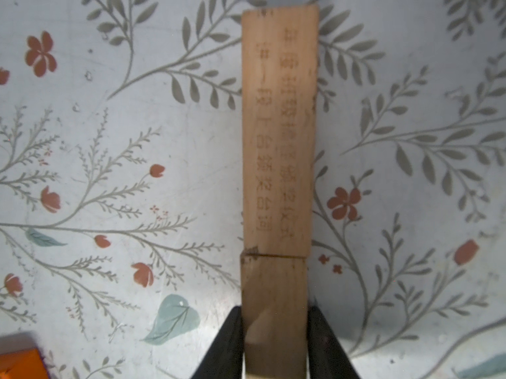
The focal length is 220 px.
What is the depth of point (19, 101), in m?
0.101
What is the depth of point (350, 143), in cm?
8.4
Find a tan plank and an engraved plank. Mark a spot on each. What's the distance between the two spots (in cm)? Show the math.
Tan plank: pixel (273, 290), depth ≈ 8.0 cm
Engraved plank: pixel (279, 137), depth ≈ 7.3 cm
Gap across the image ≈ 5.0 cm
Depth gap = 8.0 - 7.3 = 0.7 cm
Straight-line distance = sqrt(gap across the image^2 + depth gap^2) = sqrt(5.0^2 + 0.7^2) = 5.0 cm
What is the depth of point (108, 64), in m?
0.092
